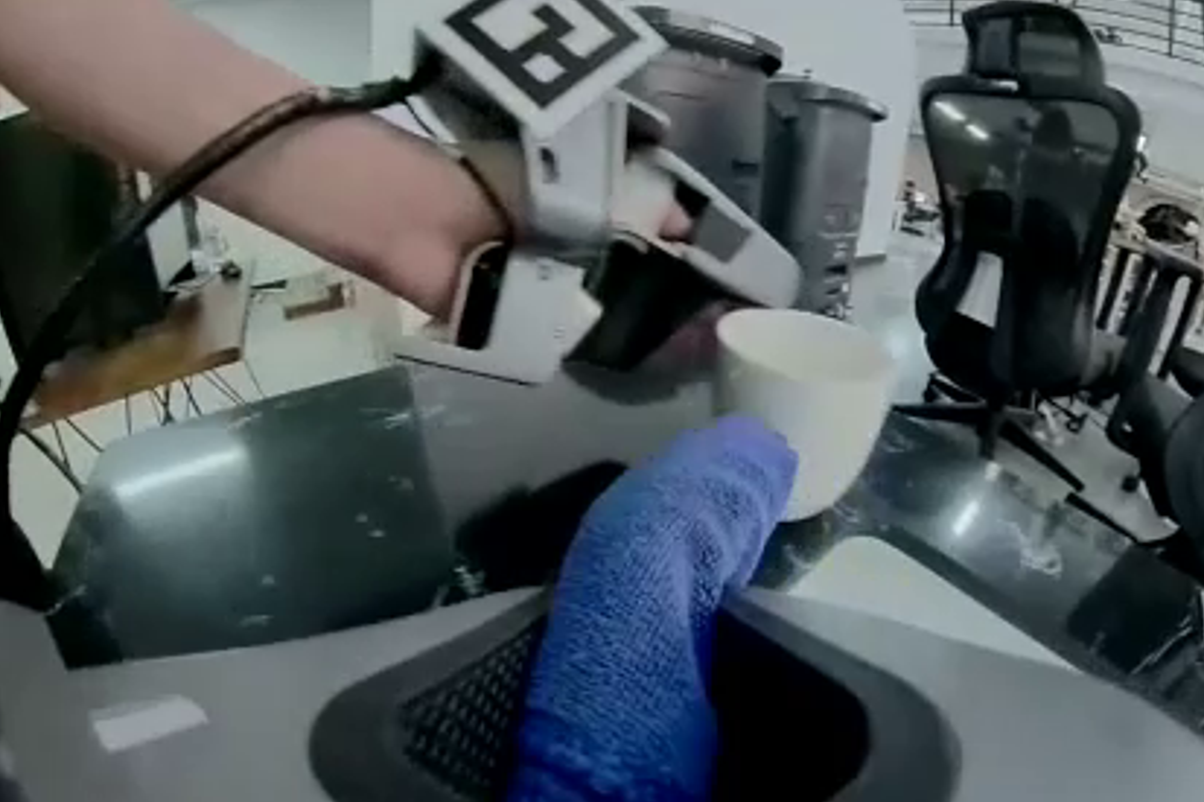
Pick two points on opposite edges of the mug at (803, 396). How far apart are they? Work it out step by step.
Physical size ≈ 9.9 cm
Endpoints: (803, 313), (803, 520)
Size in the image = 520 - 313 = 207 px
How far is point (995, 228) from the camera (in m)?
0.802
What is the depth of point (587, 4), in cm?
12.6
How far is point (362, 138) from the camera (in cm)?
13.1
